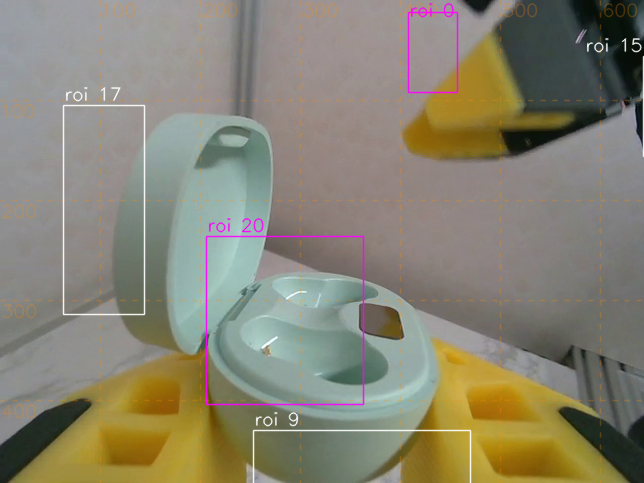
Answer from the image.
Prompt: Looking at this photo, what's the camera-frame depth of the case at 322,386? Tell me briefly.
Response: The case at 322,386 sits about 54mm away.

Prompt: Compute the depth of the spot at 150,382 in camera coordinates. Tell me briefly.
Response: I'd estimate 67mm.

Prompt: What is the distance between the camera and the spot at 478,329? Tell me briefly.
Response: Looks like 759mm.

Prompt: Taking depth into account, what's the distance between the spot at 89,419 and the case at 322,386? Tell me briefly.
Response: Roughly 34mm in a straight line.

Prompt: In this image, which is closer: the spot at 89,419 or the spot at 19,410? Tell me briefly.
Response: It looks like the spot at 89,419 is nearer.

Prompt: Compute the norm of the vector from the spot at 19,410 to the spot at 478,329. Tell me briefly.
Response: 723mm or so.

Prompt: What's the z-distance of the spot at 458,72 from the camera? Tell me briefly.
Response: The depth is 167mm.

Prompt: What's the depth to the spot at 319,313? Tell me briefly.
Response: 78mm.

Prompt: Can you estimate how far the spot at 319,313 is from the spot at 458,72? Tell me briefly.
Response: Best guess: 138mm.

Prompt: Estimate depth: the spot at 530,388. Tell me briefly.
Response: Looks like 66mm.

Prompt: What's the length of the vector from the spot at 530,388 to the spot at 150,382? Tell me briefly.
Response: That's roughly 65mm.

